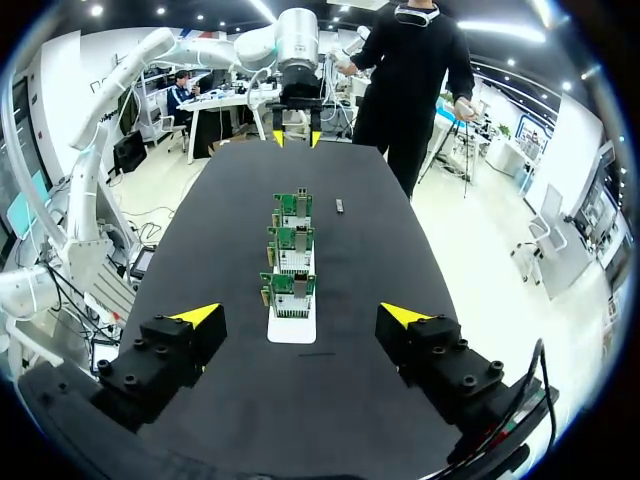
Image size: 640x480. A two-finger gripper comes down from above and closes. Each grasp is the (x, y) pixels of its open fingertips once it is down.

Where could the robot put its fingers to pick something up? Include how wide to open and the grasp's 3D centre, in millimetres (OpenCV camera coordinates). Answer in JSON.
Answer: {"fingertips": [[256, 280], [320, 289]], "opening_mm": 80, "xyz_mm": [-25, 63, 253]}

